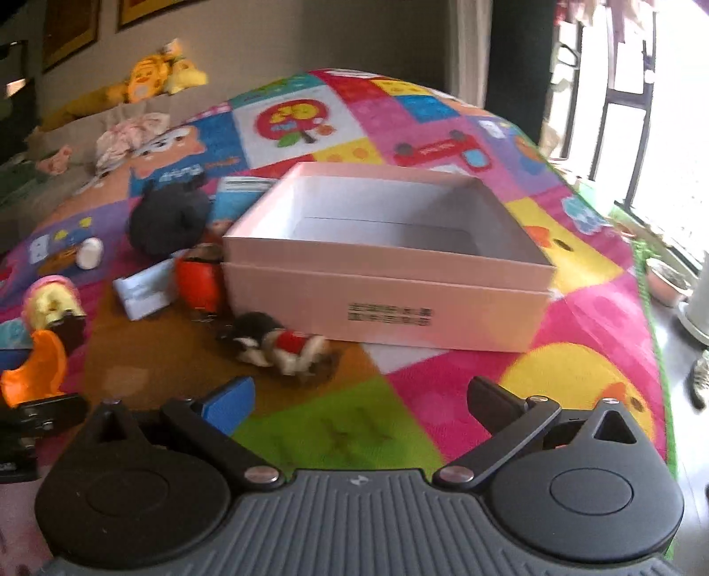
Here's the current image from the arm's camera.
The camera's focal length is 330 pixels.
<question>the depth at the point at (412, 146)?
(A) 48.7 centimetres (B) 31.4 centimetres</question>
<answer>A</answer>
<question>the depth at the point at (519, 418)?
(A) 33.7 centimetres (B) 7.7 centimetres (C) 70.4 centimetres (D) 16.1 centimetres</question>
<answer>B</answer>
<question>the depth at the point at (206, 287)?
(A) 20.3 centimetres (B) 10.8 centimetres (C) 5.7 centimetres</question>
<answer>A</answer>
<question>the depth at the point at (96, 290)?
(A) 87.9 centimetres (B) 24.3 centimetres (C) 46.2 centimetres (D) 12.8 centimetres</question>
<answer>B</answer>
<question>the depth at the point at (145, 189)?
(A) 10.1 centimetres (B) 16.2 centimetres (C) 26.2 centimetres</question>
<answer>C</answer>
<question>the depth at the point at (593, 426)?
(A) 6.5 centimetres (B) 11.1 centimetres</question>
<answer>A</answer>
